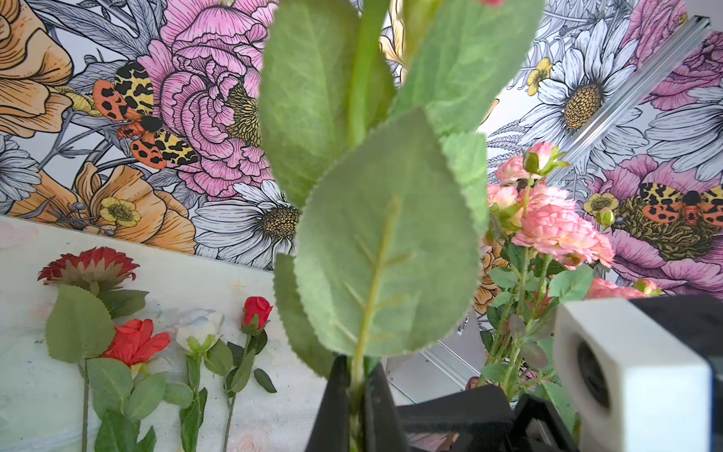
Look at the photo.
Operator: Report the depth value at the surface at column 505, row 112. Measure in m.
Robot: 0.636 m.
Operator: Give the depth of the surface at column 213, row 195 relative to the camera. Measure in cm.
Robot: 53.7 cm.
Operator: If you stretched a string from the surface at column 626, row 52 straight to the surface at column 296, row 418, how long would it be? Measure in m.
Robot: 0.967 m.
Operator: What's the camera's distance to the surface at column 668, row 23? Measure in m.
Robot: 0.614 m.
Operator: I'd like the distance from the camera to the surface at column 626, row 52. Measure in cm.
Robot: 62.9 cm.
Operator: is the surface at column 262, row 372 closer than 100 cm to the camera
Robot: Yes.
